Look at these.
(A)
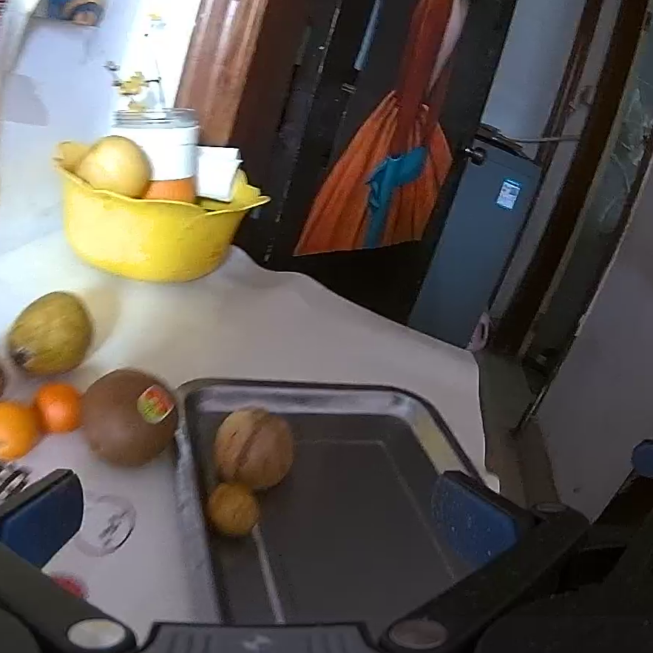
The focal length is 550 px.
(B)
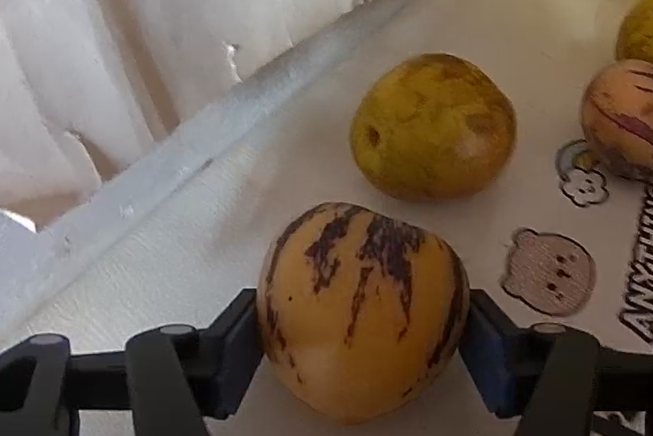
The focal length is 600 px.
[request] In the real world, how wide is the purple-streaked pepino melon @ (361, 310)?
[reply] 0.047 meters.
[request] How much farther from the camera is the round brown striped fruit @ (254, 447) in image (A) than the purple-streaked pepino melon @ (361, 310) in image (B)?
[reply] 0.184 meters.
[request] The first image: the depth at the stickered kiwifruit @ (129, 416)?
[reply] 0.289 meters.
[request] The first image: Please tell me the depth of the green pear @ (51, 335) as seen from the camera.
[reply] 0.334 meters.
